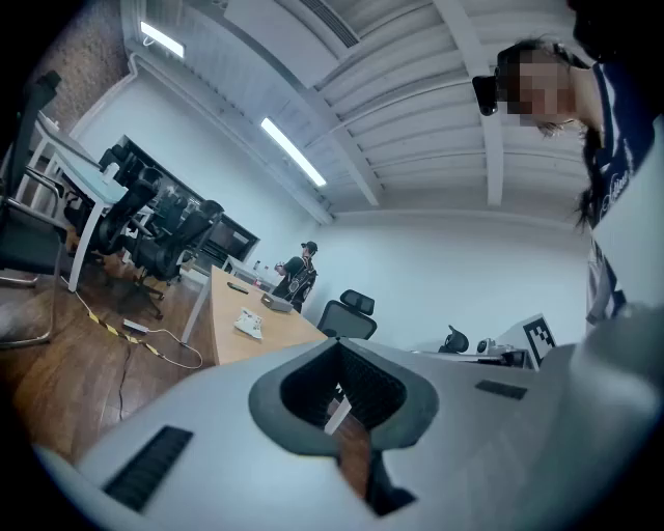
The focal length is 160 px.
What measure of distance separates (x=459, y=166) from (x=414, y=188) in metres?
0.772

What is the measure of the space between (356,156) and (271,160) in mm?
1546

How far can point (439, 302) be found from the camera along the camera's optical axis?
1.429 m

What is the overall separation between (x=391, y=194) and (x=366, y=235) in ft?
2.820

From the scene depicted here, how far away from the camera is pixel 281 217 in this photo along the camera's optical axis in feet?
10.898

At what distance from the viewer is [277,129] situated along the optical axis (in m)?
1.500

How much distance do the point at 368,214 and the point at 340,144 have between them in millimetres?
1276

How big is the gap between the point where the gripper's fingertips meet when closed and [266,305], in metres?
1.037

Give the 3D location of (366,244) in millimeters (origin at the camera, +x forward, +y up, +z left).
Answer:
(2439, 312, -504)

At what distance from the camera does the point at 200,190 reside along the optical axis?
219.6 cm

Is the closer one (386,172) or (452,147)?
(452,147)

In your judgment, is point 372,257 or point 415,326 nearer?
point 415,326

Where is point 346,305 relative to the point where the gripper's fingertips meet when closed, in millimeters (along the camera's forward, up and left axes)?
(1406, -361, -101)

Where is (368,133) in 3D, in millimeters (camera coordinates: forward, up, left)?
(1720, 1763, -455)

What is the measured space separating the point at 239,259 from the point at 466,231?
13.748 feet

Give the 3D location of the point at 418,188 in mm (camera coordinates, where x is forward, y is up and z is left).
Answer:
(2133, 1183, -1304)

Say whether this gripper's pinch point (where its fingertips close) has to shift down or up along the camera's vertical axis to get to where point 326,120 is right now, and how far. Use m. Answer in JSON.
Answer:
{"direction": "up", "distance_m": 1.830}

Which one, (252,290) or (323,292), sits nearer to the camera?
(252,290)

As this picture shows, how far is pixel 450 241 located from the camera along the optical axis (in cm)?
162.3

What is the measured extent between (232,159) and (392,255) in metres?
3.433

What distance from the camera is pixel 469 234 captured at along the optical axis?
149.4cm

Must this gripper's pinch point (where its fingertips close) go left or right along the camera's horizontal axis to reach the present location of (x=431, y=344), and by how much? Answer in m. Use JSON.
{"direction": "right", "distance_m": 0.923}

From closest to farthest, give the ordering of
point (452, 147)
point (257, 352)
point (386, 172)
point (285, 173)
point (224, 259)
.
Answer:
point (257, 352)
point (452, 147)
point (386, 172)
point (285, 173)
point (224, 259)

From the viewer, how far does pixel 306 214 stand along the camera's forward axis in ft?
12.091

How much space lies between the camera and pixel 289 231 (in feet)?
11.469

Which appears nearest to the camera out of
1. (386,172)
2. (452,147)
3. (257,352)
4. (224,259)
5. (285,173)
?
(257,352)

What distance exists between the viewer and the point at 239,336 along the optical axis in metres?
0.436
